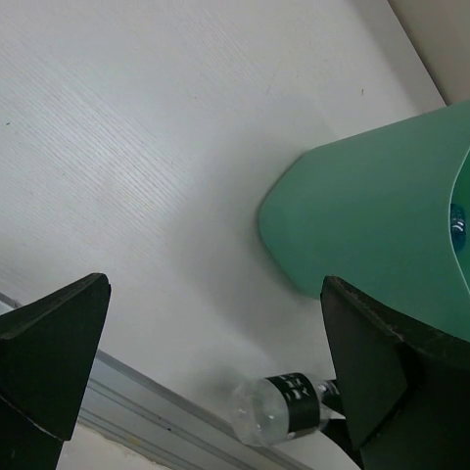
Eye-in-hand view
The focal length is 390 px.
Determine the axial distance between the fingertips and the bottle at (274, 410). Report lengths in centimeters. 2.2 centimeters
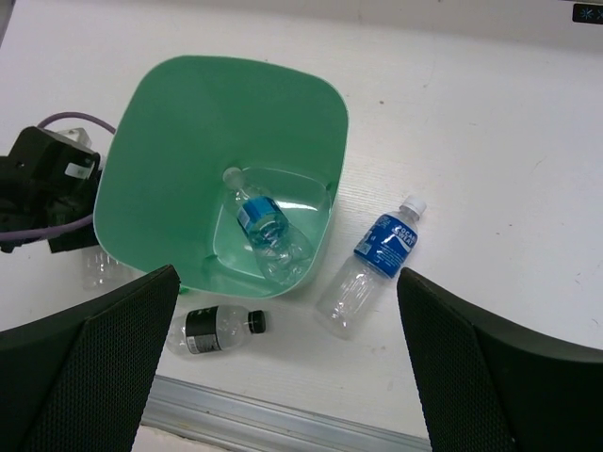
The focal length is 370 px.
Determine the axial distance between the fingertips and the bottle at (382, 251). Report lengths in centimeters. 20.5 centimeters
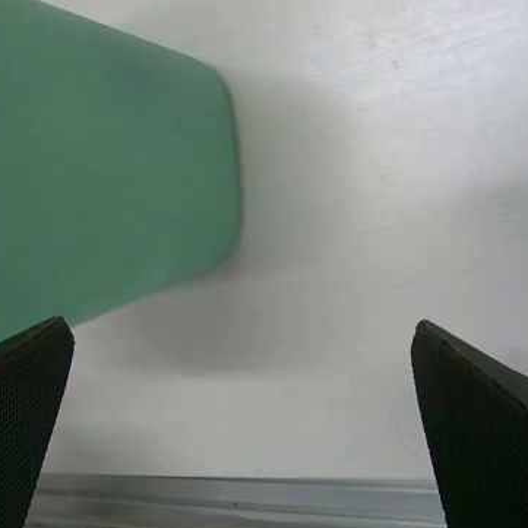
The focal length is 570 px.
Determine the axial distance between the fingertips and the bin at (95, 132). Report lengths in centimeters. 16.9 centimeters
